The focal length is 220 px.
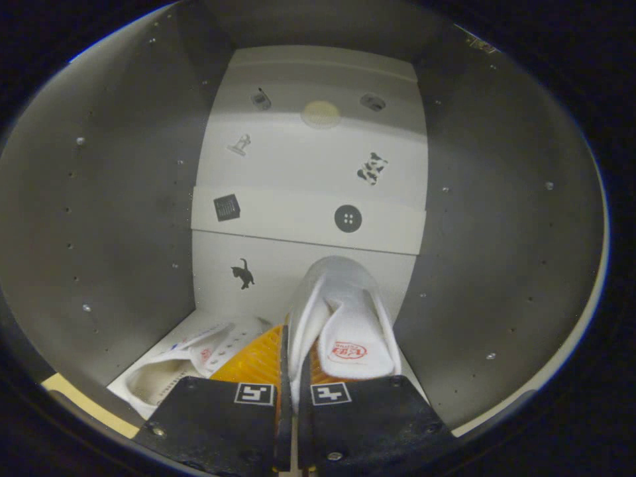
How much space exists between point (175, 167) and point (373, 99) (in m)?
0.318

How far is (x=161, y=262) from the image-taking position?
21.6cm

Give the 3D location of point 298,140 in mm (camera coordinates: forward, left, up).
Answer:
(278, 23, 159)

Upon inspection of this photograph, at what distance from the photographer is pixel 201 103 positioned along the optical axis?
230 mm

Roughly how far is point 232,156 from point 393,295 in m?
0.336

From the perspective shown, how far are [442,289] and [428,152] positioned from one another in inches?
8.91

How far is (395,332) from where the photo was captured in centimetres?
31.1

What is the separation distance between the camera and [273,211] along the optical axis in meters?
0.285

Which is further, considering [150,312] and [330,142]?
[330,142]

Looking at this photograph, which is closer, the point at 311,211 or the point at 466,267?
the point at 466,267

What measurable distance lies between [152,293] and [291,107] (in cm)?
35.2

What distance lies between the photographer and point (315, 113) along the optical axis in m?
0.274

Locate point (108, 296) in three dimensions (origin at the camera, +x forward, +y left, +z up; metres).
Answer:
(0.125, 0.195, -0.062)

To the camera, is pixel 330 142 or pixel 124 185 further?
pixel 330 142

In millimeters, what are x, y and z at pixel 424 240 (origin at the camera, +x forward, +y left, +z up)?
(289, -155, -1)

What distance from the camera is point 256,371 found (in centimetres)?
8.2

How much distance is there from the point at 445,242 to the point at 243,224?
26.6cm

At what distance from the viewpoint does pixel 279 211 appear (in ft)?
0.936

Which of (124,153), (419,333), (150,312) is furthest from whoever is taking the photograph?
(419,333)

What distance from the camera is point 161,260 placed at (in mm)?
217

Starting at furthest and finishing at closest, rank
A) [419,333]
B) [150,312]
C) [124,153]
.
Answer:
[419,333], [150,312], [124,153]

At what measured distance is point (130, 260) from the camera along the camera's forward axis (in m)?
0.162

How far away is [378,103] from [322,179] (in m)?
0.186
